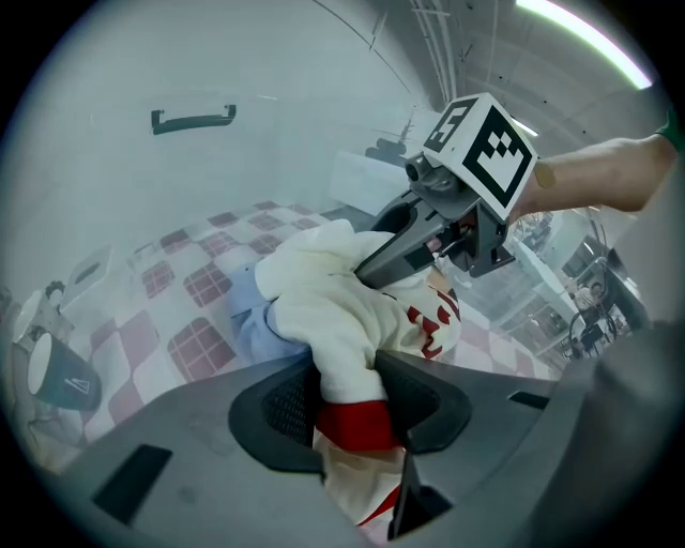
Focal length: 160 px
Let me know the depth of the spot at column 378, row 237. (Unit: centimeters)

14.7 cm.

Let me know the depth of the spot at column 389, row 241. (Unit: centimeters)

13.9 cm.

Let me know the depth of the spot at column 378, row 234. (Unit: centimeters)

14.9 cm.

